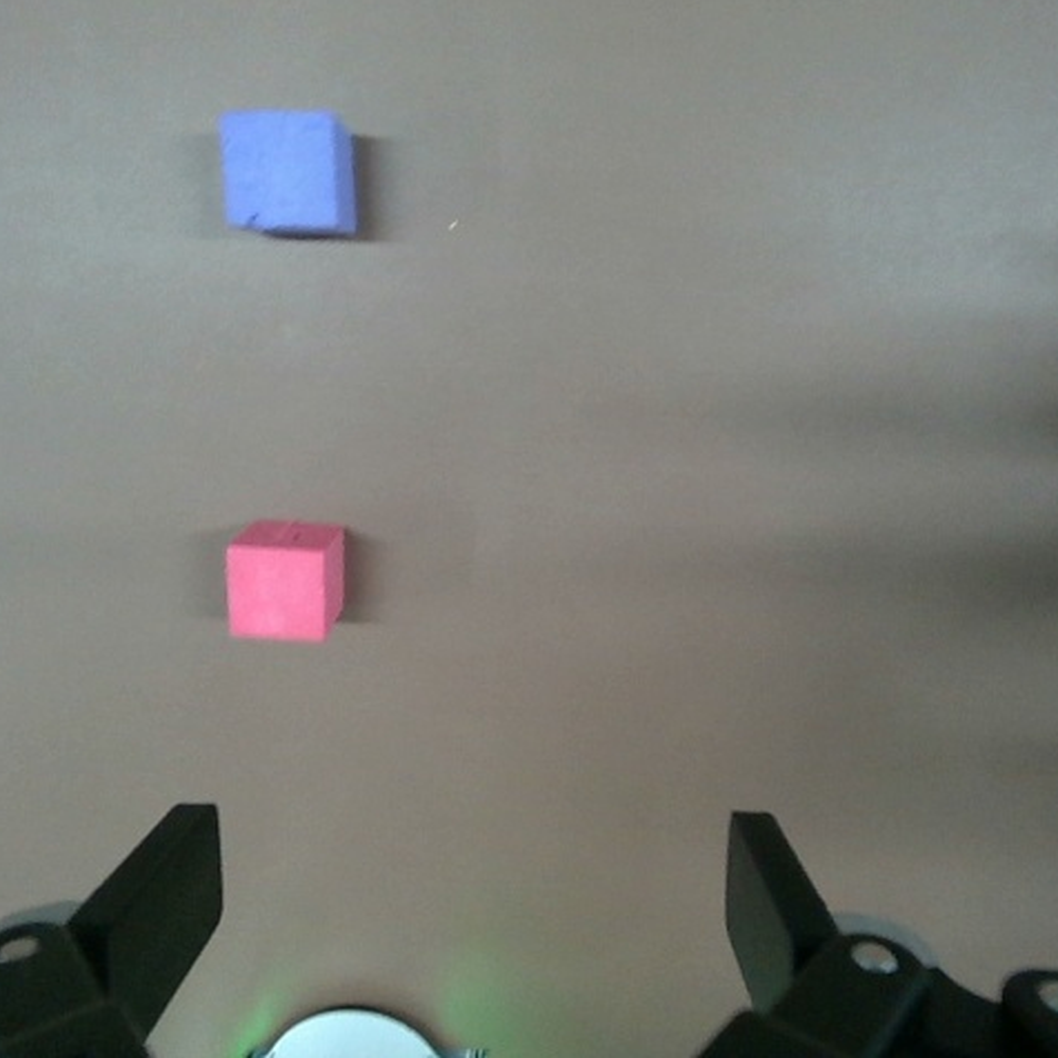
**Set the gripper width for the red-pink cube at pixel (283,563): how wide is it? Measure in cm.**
7.1 centimeters.

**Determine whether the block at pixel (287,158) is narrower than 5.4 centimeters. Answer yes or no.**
No.

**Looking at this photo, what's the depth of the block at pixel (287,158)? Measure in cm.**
46.4 centimeters.

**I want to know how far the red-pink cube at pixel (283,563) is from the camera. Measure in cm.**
52.8 centimeters.

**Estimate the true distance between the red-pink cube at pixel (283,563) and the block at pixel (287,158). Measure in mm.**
231 millimeters.

